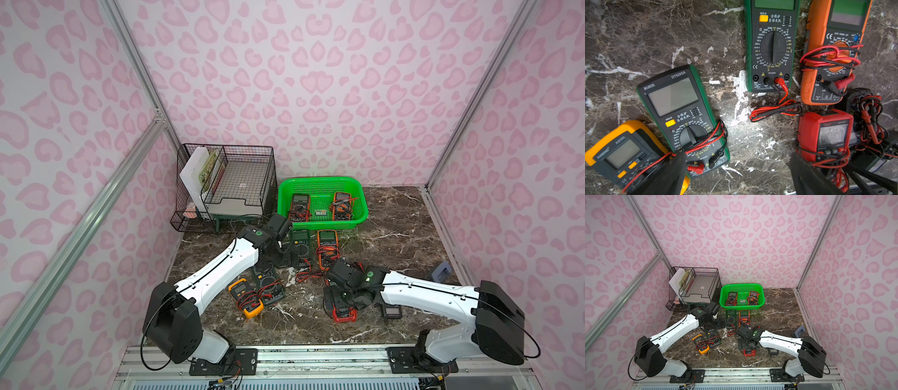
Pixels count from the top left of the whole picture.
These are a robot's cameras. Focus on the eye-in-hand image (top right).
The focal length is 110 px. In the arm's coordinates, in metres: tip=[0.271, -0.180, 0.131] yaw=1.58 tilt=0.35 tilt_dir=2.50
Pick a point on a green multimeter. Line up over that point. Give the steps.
Green multimeter: pixel (683, 116)
Spot straight below the gripper: (724, 113)
Gap right in the image ≈ -0.065 m
Gap up in the image ≈ 0.008 m, after correcting for the viewing angle (in raw pixels, the point is below the landing spot)
Image right, in the arm's axes = (cos(yaw), sin(yaw)) = (cos(1.58), sin(1.58)) = (-0.009, 1.000)
Image up, in the arm's axes = (-sin(yaw), cos(yaw)) = (-1.000, -0.009)
Move = gap right × image right + gap up × image up = -0.065 × (-0.009, 1.000) + 0.008 × (-1.000, -0.009) = (-0.007, -0.065) m
New position = tip + move = (0.271, -0.180) + (-0.007, -0.065) = (0.264, -0.245) m
Distance to move = √((-0.007)² + (-0.065)²) = 0.065 m
Already lined up (within 0.02 m)? 0.065 ≥ 0.02, so no
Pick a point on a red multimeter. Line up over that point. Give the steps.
Red multimeter: pixel (822, 133)
Spot straight below the gripper: (724, 113)
Gap right in the image ≈ 0.171 m
Gap up in the image ≈ -0.031 m
Image right, in the arm's axes = (cos(yaw), sin(yaw)) = (cos(1.58), sin(1.58)) = (-0.009, 1.000)
Image up, in the arm's axes = (-sin(yaw), cos(yaw)) = (-1.000, -0.009)
Move = gap right × image right + gap up × image up = 0.171 × (-0.009, 1.000) + (-0.031) × (-1.000, -0.009) = (0.029, 0.171) m
New position = tip + move = (0.271, -0.180) + (0.029, 0.171) = (0.300, -0.009) m
Distance to move = √(0.029² + 0.171²) = 0.173 m
Already lined up (within 0.02 m)? 0.173 ≥ 0.02, so no
